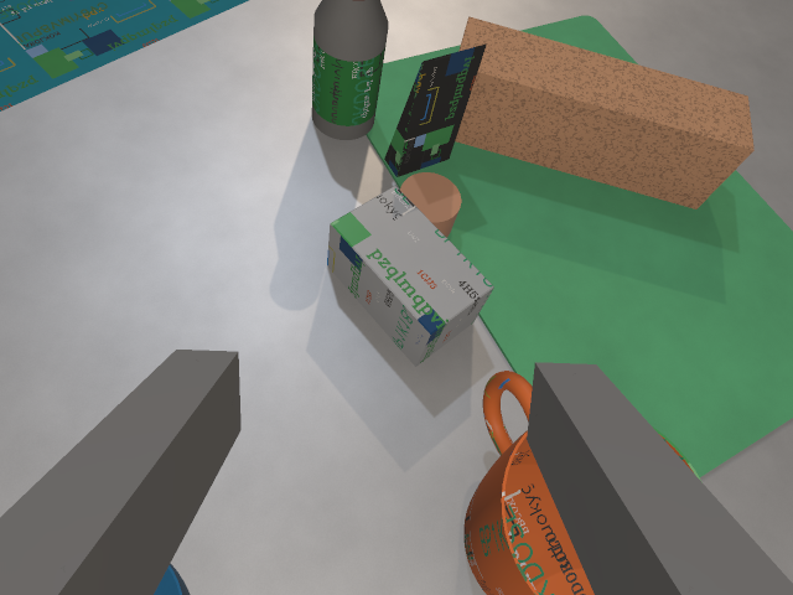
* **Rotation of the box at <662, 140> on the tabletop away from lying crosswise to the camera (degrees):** 13 deg
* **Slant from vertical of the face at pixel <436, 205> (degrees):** 90 deg
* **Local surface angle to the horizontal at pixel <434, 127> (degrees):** 90 deg
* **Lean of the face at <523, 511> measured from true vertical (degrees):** 90 deg
